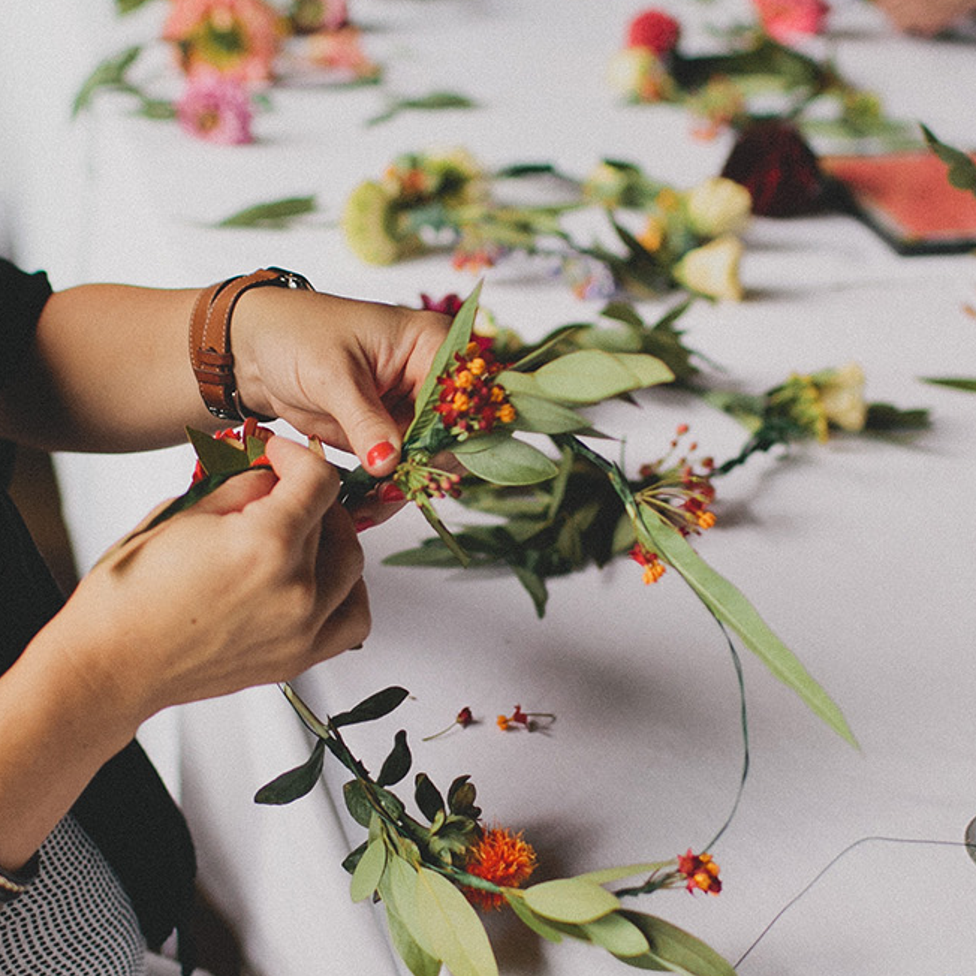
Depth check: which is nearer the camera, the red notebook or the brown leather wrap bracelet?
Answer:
The brown leather wrap bracelet
